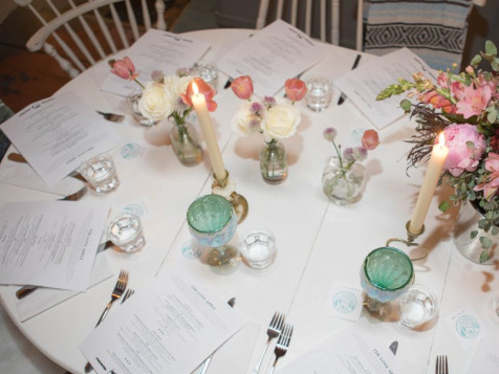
the small glass vase with pink flower at x=268, y=124 max extent - 0.209 m
the small glass vase with pink flower at x=268, y=124 measured width - 0.126 m
3D distance between the small glass vase with pink flower at x=268, y=124 and the white paper menu at x=158, y=341 - 0.438 m
